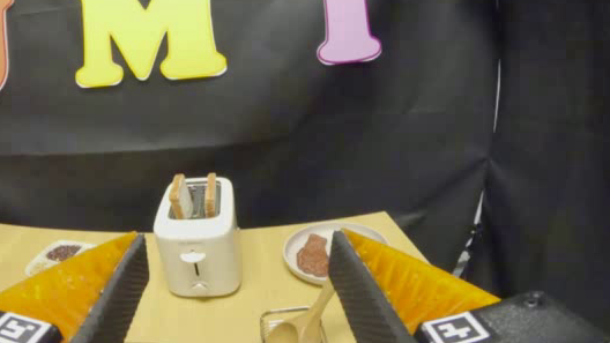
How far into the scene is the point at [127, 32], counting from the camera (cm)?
71.9 cm
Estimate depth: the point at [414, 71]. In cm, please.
90.8 cm
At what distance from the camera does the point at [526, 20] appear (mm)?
772 mm
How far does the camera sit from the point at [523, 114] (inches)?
34.5 in
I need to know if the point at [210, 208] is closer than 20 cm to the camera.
no
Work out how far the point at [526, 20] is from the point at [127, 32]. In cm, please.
101.0 cm
